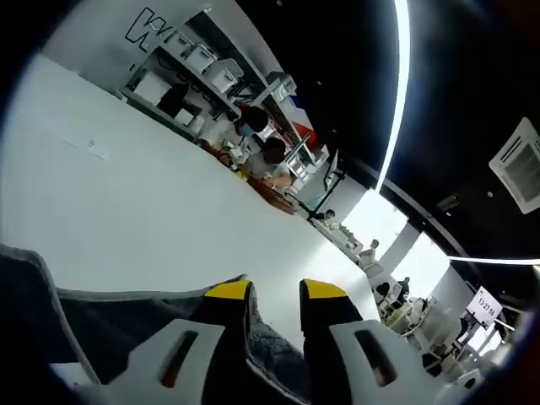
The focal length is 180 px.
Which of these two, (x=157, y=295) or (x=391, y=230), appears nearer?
(x=157, y=295)

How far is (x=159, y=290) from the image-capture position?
11.3cm

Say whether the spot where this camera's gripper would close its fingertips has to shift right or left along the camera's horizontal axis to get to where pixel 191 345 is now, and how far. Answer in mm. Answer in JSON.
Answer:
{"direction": "left", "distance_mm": 29}

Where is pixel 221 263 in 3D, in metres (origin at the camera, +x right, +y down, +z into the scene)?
(-0.068, 0.081, 0.218)

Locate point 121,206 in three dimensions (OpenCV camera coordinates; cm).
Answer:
(-17.5, 0.5, 15.1)

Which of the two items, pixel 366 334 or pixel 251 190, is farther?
pixel 251 190

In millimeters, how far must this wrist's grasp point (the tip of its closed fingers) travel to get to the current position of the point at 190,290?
85

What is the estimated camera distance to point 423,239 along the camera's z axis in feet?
13.346

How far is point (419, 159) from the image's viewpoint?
8.161 feet

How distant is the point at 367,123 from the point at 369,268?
285.1 centimetres

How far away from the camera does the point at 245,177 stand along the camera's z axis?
3.570ft

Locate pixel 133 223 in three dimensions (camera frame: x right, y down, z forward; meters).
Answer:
(-0.153, 0.023, 0.151)

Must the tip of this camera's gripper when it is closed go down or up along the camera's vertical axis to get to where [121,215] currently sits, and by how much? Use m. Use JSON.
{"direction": "up", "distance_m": 0.036}

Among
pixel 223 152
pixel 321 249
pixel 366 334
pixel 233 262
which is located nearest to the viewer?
pixel 366 334

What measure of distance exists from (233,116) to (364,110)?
227.5 cm

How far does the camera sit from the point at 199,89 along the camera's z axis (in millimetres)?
2024

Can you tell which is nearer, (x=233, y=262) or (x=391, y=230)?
(x=233, y=262)

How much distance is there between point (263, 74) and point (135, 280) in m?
3.282

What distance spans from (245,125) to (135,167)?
48.22 inches

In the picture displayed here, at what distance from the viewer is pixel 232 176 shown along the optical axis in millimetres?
884

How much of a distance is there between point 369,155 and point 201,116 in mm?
3843

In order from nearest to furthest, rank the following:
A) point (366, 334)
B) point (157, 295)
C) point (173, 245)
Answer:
1. point (366, 334)
2. point (157, 295)
3. point (173, 245)

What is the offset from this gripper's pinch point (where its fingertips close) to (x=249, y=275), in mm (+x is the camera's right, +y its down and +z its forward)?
(-32, 55, 115)

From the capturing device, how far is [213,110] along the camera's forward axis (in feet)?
7.897

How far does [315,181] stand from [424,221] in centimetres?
384.3

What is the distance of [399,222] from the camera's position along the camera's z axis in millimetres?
4612

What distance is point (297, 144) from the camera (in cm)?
337.0
